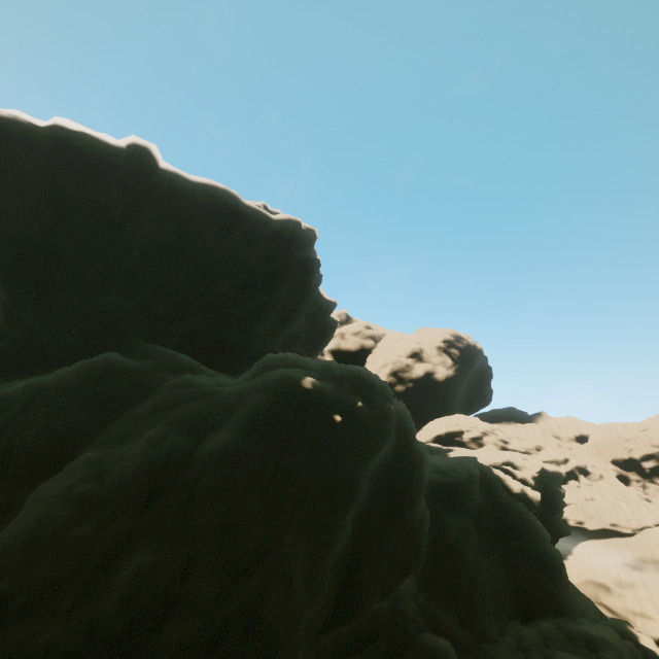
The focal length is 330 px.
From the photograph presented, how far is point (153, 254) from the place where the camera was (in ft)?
91.4

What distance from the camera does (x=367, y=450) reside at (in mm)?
14289

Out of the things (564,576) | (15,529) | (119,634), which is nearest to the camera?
(119,634)

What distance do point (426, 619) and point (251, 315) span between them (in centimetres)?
2365

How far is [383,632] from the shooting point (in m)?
16.1

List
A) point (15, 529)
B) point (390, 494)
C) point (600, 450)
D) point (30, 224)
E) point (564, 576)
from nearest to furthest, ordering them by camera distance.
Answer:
point (15, 529)
point (390, 494)
point (30, 224)
point (564, 576)
point (600, 450)

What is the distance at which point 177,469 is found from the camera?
12.2 meters

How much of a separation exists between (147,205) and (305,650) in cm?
3199

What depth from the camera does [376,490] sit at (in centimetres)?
1736

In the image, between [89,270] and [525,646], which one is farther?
[89,270]

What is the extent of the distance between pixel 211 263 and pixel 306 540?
24198 millimetres

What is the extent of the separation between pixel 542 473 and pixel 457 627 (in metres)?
25.0

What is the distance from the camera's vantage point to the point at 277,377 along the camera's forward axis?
15.4m

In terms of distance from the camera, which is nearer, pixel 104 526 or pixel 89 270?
pixel 104 526

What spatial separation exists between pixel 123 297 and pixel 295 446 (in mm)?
21629

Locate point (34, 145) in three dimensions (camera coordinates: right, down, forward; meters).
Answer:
(-21.52, -13.40, 24.03)

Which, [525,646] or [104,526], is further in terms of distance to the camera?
[525,646]

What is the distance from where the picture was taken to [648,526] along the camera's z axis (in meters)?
41.9

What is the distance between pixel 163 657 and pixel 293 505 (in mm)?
4859

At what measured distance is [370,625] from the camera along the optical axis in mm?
16375

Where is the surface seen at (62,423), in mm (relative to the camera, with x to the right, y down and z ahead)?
(-13190, 4651, 16266)

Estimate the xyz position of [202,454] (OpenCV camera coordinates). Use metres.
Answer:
(-4.81, 4.73, 12.45)

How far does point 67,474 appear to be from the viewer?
513 inches
